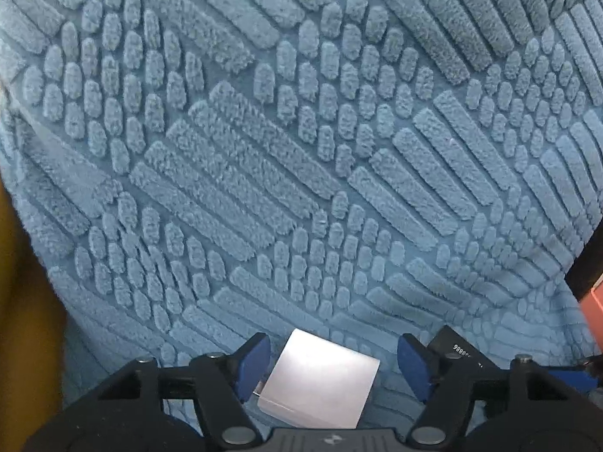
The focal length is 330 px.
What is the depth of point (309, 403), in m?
0.161
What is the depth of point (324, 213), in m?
0.147
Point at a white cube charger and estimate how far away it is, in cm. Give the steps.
Location: (320, 384)
Edge pixels: (273, 368), (365, 404)
Apparent size = √((365 − 273)² + (404 − 368)²) = 99 px
Physical size ≈ 5.3 cm
Depth = focal length × physical size ÷ apparent size = 330 × 5.3 ÷ 99 = 17.7 cm
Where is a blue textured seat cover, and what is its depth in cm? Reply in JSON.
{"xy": [335, 167], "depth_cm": 13.5}
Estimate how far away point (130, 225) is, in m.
0.111
